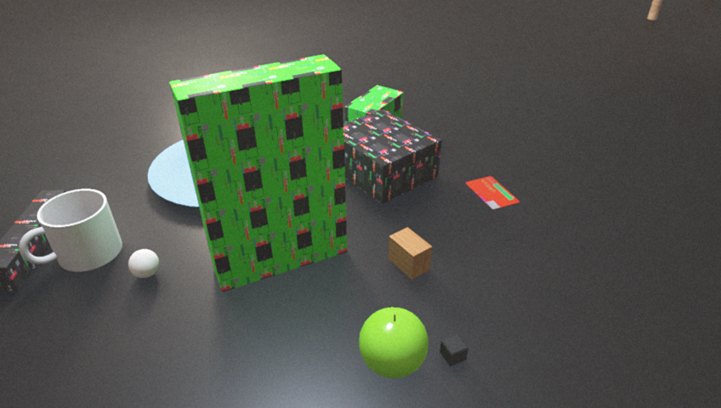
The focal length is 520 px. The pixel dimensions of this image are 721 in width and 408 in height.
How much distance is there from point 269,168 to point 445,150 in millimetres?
473

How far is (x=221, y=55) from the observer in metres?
1.43

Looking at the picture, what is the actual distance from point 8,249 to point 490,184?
74.6cm

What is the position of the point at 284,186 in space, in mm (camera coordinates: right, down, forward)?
(-97, -22, 661)

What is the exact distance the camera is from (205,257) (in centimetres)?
77.0

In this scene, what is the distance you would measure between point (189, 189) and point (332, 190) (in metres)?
0.33

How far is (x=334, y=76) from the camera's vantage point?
60.8cm

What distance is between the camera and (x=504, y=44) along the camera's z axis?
1.49m

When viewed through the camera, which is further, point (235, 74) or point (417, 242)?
point (417, 242)

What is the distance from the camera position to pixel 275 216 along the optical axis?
0.68m

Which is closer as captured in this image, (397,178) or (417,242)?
(417,242)

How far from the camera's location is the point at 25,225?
30.02 inches

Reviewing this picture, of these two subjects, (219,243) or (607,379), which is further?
(219,243)

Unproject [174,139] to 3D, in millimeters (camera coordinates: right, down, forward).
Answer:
(-376, -130, 1055)

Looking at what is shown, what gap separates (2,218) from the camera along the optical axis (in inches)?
33.45

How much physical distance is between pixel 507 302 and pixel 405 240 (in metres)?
0.16

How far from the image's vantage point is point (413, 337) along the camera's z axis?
56.6cm
